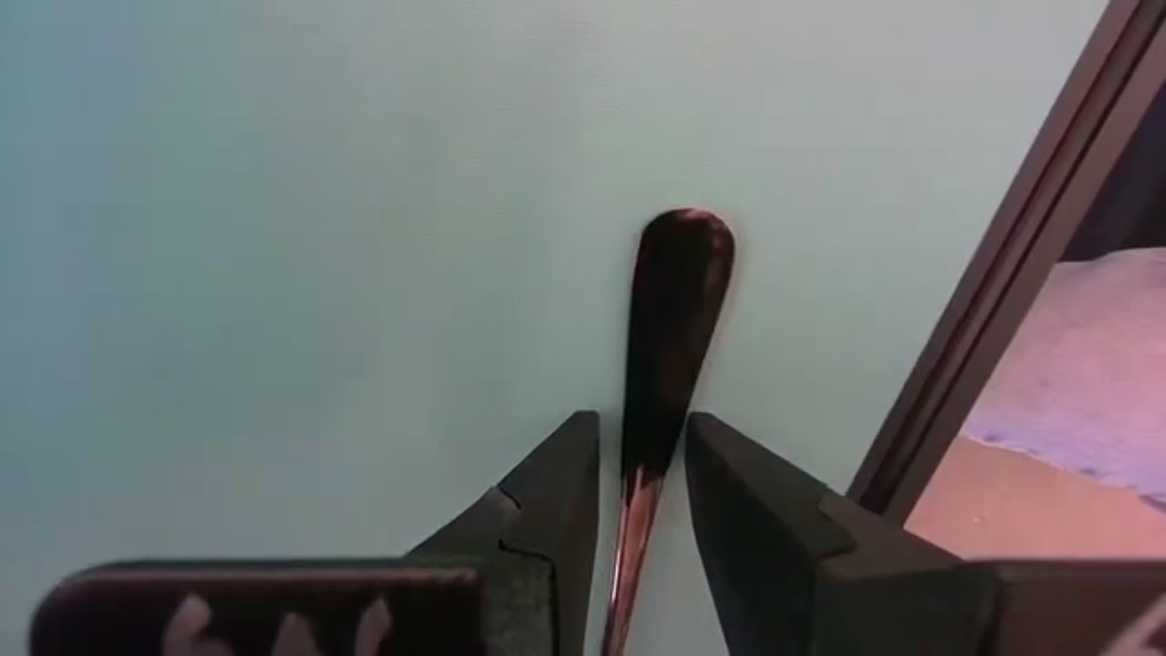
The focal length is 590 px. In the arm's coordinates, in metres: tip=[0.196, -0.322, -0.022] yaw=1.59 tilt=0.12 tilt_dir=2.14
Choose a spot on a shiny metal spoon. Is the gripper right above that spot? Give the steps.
Shiny metal spoon: at (678, 230)
Going straight down, the gripper lands at: (642, 436)
Gap right in the picture: about 0.003 m
Gap up in the picture: about 0.039 m
Picture right, in the arm's axes = (cos(yaw), sin(yaw)) = (cos(1.59), sin(1.59)) = (-0.019, 1.000)
Picture up, in the arm's axes = (-sin(yaw), cos(yaw)) = (-1.000, -0.019)
Move = gap right * picture right + gap up * picture up = 0.003 * (-0.019, 1.000) + 0.039 * (-1.000, -0.019) = (-0.039, 0.002) m
Target = tip + move = (0.196, -0.322) + (-0.039, 0.002) = (0.157, -0.320) m
Length of the move = sqrt((-0.039)^2 + 0.002^2) = 0.039 m
Lined up (within 0.02 m)? 0.039 >= 0.02, so no
